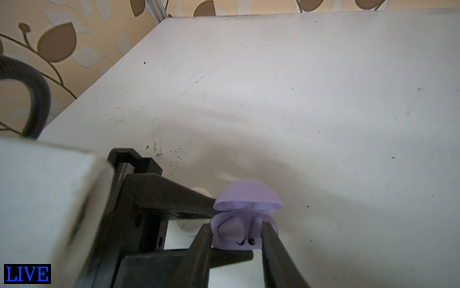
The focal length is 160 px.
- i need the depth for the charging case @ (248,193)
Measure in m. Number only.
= 0.105
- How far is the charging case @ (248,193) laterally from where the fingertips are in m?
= right: 0.010
